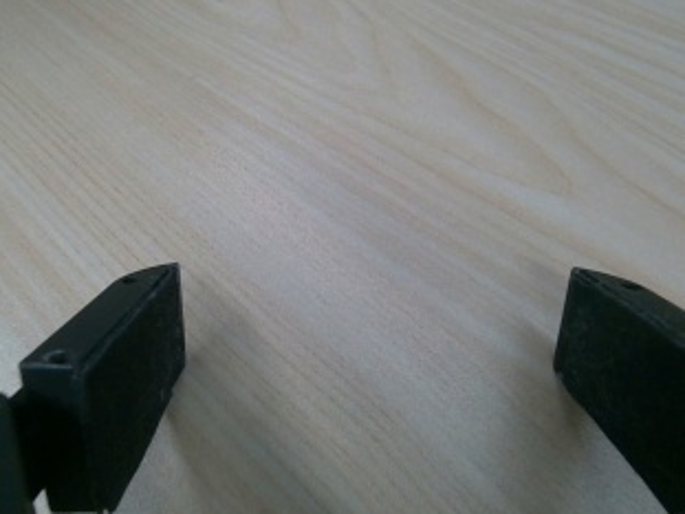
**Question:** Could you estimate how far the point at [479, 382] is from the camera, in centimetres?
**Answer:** 10.1cm

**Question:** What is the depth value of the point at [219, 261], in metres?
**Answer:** 0.113m

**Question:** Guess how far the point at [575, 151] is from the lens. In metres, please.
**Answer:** 0.132m

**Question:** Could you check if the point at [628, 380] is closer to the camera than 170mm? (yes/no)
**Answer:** Yes

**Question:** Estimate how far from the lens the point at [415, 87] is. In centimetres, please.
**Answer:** 14.3cm

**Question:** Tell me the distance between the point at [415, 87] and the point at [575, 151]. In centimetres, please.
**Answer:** 4.8cm

